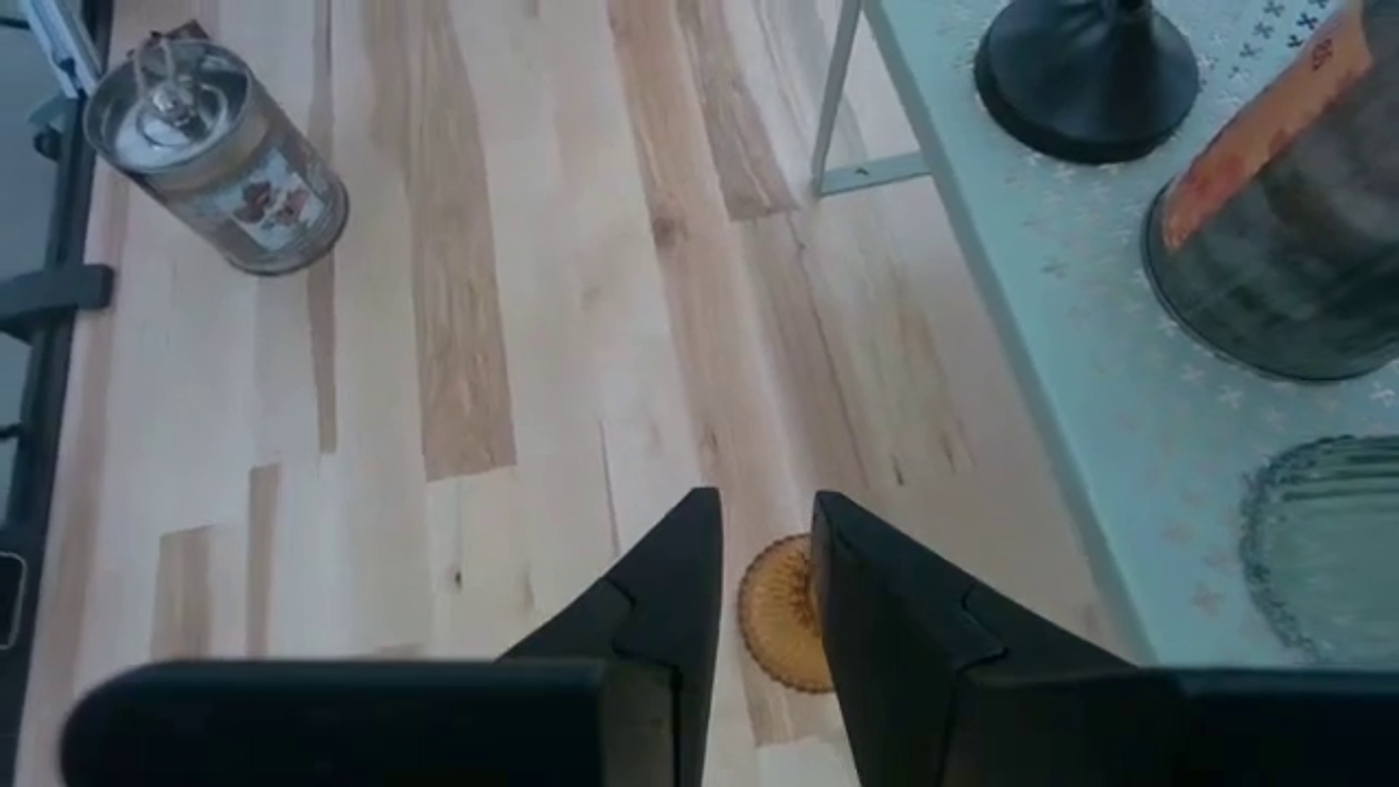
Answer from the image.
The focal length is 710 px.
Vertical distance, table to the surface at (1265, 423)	15 centimetres
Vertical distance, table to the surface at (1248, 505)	15 centimetres
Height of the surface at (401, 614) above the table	0 centimetres
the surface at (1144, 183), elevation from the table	15 centimetres
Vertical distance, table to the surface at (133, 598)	0 centimetres
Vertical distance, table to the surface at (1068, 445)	15 centimetres
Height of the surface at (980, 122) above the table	15 centimetres
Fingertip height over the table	23 centimetres
